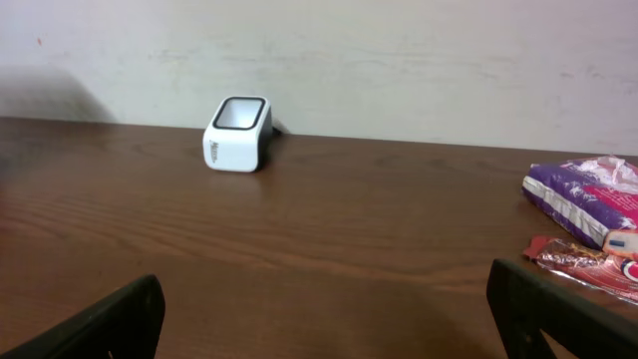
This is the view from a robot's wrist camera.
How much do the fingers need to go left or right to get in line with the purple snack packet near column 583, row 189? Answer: Something like 0.297 metres right.
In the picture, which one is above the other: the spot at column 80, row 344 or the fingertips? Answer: The fingertips appear above the spot at column 80, row 344 in the picture.
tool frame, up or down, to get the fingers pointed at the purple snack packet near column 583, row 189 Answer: You'd move down.
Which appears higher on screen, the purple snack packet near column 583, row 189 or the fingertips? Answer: In the image, the purple snack packet near column 583, row 189 appears higher than the fingertips.
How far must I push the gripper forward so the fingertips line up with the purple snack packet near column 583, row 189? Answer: Still 0.251 metres.
